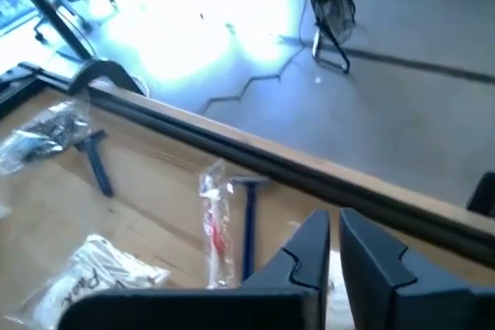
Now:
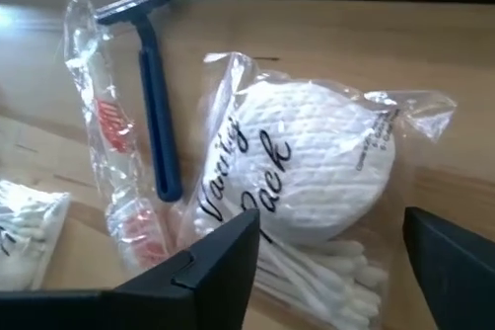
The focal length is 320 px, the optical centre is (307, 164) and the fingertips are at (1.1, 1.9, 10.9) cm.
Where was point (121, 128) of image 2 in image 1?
[226, 243]
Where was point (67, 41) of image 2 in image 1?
[203, 182]
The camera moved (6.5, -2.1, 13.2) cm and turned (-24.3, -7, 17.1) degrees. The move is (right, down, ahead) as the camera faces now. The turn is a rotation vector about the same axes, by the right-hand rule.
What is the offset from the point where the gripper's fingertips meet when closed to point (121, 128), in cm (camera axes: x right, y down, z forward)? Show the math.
Match in image 1: (226, 243)
Lens distortion: small
Without the rotation = (226, 243) rotated by (24.3, 7, -17.1) degrees = (274, 121)
Parallax in x = 274 - 121 = 153 px
Pixels from centre = 274 - 307 = -33 px
Depth = (focal length × move right - pixels from centre × move ahead) / parallax = (320 × 6.5 - (-33) × 13.2) / 153 = (2080 - (-435.6)) / 153 = 2515.6 / 153 = 16.4 cm
Right of the camera = (x - centre x) × depth / focal length = (121 - 307) × 16.4 / 320 = -9.5 cm
Down from the camera = (y - centre y) × depth / focal length = (128 - 164) × 16.4 / 320 = -1.8 cm
From the fingertips = (right, down, depth) - fingertips = (-9.5, -1.8, 16.4) - (1.1, 1.9, 10.9) = (-10.6, -3.7, 5.5) cm
Between the fingers? no
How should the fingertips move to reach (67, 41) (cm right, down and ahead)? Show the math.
Match in image 1: (203, 182)
Lens distortion: small
Without the rotation = (203, 182) rotated by (24.3, 7, -17.1) degrees = (230, 70)
Parallax in x = 230 - 67 = 163 px
Pixels from centre = 230 - 307 = -77 px
Depth = (focal length × move right - pixels from centre × move ahead) / parallax = (320 × 6.5 - (-77) × 13.2) / 163 = (2080 - (-1016.4)) / 163 = 3096.4 / 163 = 19.0 cm
Right of the camera ≈ -14.5 cm
Down from the camera ≈ -7.3 cm
From the fingertips = (right, down, depth) - fingertips = (-14.5, -7.3, 19.0) - (1.1, 1.9, 10.9) = (-15.6, -9.2, 8.1) cm
Between the fingers? no
